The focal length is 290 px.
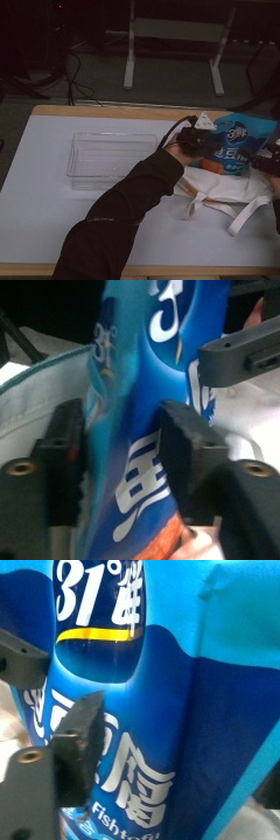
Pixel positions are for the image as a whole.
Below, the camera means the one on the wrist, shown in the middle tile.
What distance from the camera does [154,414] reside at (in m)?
0.095

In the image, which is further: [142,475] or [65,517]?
[142,475]

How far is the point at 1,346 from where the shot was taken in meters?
1.282

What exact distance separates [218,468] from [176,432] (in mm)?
15

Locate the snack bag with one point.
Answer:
(146, 355)

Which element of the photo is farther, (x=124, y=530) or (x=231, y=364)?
(x=231, y=364)

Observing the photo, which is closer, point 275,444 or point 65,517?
point 65,517

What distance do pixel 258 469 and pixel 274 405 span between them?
0.176 meters

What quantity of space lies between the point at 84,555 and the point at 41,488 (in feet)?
0.139

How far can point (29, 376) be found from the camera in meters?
0.128

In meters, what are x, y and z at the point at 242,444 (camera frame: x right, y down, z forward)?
(0.071, 0.018, 0.216)

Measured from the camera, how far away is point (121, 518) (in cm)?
11.1

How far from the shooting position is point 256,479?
7.1cm

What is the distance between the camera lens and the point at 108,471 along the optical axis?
8.5 cm

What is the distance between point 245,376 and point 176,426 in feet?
0.246

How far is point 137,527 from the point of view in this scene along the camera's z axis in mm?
118

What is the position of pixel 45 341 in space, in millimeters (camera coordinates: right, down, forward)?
(-492, -410, 1419)

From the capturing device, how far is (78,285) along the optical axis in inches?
44.23
